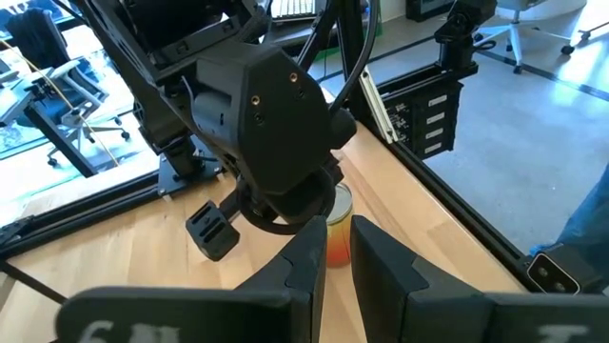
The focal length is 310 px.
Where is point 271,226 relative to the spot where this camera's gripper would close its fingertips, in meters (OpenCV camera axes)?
(-0.041, 0.025, 0.156)

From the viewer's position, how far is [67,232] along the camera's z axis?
58.2cm

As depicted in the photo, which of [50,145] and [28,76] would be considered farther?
[50,145]

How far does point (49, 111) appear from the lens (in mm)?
2045

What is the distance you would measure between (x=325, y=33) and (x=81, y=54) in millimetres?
2853

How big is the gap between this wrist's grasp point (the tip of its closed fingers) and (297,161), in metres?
0.076

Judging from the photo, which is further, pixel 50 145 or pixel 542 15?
pixel 50 145

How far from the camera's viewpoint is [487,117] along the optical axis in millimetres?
1859

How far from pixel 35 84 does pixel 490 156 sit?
2.561 m

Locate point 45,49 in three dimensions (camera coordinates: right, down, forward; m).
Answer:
(-1.925, -0.922, 2.238)

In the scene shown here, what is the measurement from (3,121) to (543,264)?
2000mm

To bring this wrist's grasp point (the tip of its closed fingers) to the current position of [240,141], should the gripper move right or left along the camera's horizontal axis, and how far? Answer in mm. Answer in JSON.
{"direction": "left", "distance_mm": 44}

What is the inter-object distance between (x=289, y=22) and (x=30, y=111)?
5.499 ft

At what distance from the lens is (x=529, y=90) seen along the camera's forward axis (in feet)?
6.447

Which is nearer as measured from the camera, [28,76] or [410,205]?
[410,205]

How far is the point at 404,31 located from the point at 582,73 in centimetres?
171.6

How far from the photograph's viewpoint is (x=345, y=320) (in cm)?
35.3

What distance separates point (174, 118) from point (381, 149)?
14.34 inches

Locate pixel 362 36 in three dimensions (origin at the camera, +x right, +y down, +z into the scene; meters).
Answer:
(0.096, -0.241, 0.537)

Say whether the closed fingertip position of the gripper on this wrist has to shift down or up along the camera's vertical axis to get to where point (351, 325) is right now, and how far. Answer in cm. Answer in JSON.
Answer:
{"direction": "down", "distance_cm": 15.2}

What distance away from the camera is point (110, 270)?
49.1cm

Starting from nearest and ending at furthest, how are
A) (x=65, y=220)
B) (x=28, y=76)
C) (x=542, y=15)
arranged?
(x=65, y=220)
(x=28, y=76)
(x=542, y=15)

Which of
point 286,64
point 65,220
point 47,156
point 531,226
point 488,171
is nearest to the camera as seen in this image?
point 286,64

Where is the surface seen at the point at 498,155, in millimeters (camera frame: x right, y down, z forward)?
(1007, -100, 1613)

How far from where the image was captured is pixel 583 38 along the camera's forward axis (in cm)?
218.0

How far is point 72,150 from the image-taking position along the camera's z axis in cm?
195.3

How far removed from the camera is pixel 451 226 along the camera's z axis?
0.415 metres
